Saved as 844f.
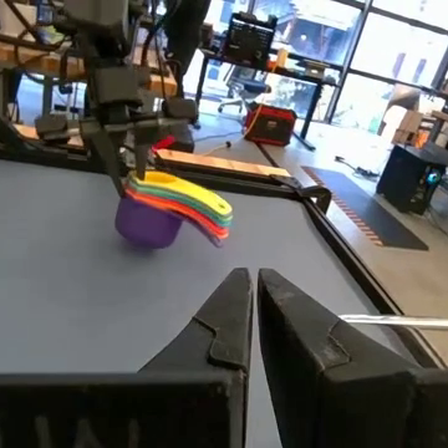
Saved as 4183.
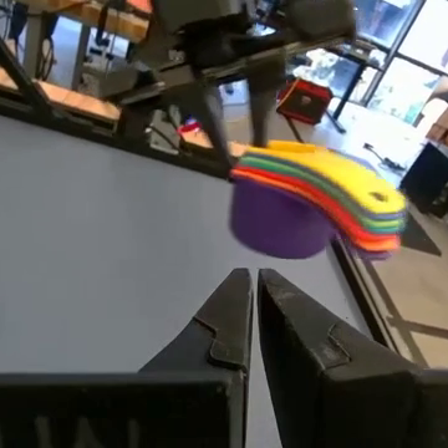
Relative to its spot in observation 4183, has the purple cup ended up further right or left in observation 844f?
left
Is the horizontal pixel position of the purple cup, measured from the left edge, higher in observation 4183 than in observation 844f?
yes
